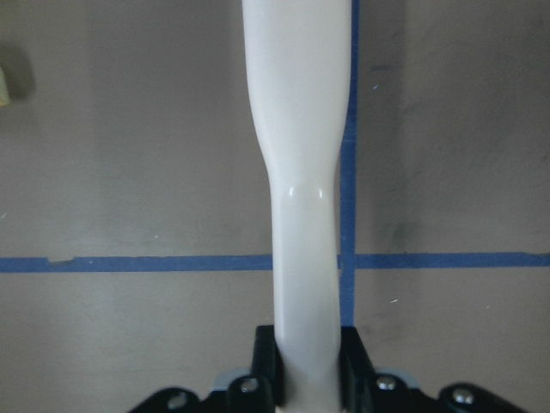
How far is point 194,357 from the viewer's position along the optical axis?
0.873ft

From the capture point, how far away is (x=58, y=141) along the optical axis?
0.241 meters

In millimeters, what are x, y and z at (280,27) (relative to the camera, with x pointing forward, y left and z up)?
(133, 0, 59)

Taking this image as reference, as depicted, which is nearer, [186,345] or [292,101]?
[292,101]

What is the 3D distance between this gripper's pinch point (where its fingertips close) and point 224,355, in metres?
0.124

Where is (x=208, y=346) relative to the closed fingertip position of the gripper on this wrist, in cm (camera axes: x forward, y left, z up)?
(10.5, 5.9, -3.5)

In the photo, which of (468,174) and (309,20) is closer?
(309,20)

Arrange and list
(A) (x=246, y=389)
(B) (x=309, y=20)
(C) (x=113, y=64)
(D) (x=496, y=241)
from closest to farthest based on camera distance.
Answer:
1. (A) (x=246, y=389)
2. (B) (x=309, y=20)
3. (C) (x=113, y=64)
4. (D) (x=496, y=241)

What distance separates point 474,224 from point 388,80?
108mm

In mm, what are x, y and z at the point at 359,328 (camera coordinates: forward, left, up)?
(265, -53, -83)

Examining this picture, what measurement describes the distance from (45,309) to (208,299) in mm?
106

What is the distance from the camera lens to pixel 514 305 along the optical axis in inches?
10.46

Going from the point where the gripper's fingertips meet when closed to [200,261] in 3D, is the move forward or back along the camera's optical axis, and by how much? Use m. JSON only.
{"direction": "forward", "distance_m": 0.095}

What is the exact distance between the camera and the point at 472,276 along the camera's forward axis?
0.859 feet

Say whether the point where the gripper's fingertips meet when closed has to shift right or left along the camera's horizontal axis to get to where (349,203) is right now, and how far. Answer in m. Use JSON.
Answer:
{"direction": "right", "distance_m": 0.033}

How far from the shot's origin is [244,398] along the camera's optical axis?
0.350 feet

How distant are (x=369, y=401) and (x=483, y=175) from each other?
19.2 centimetres

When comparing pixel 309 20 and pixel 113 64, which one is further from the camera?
pixel 113 64

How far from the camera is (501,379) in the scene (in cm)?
27.4

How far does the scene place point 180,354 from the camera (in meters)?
0.265

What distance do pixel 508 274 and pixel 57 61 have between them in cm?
31.2

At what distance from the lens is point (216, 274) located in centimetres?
25.7

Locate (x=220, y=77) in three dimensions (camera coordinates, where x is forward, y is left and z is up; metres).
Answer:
(0.237, 0.036, 0.076)

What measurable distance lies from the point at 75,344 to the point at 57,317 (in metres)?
0.021

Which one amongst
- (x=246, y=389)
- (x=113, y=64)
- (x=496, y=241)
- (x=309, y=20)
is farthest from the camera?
(x=496, y=241)

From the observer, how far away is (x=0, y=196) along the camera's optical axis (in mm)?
246

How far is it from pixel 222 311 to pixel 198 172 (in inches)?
3.64
